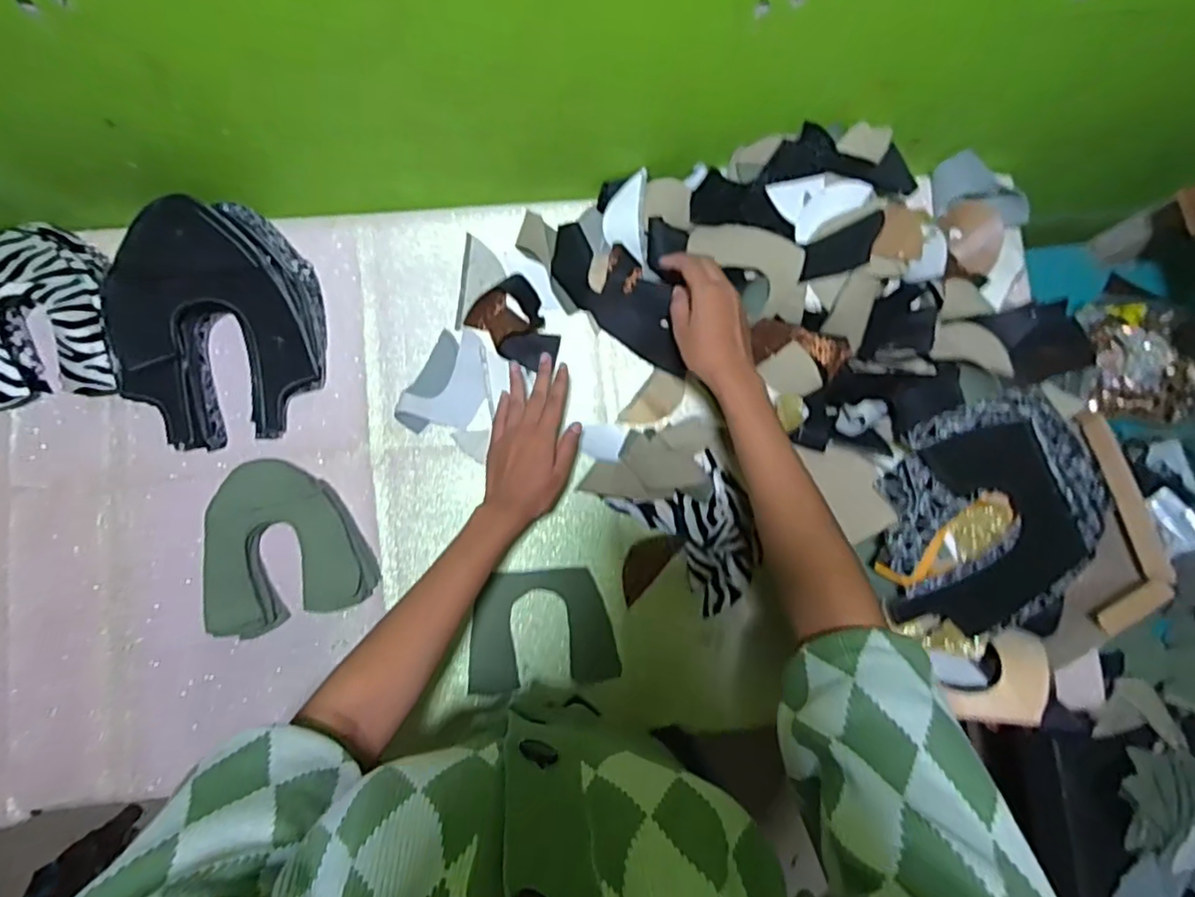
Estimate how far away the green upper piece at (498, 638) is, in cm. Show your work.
Endpoints: (469, 641), (616, 641)
Real size ~ 15.7 cm
Size in the image = 616 - 469 = 147 px
Focal length ~ 620 px
Distance = focal length * real size / size in the image = 620 * 15.7 / 147 = 66.2 cm
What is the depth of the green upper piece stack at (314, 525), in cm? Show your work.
Endpoints: (260, 458), (260, 636)
Real size ~ 18.5 cm
Size in the image = 636 - 458 = 178 px
Distance = focal length * real size / size in the image = 620 * 18.5 / 178 = 64.4 cm
